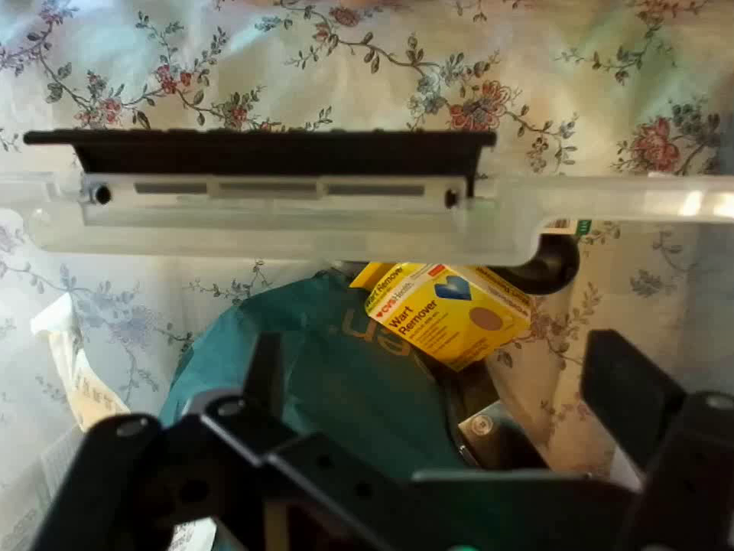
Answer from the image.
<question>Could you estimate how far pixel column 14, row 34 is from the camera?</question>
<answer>42.4 cm.</answer>
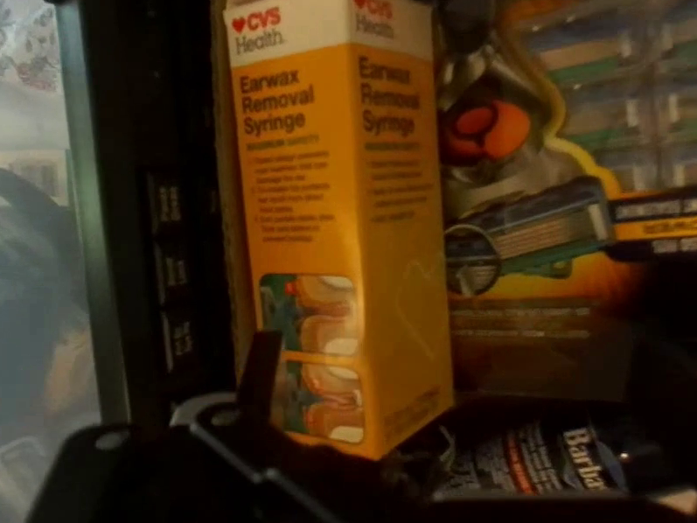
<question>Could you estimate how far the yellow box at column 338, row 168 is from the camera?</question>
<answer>17.1 cm.</answer>
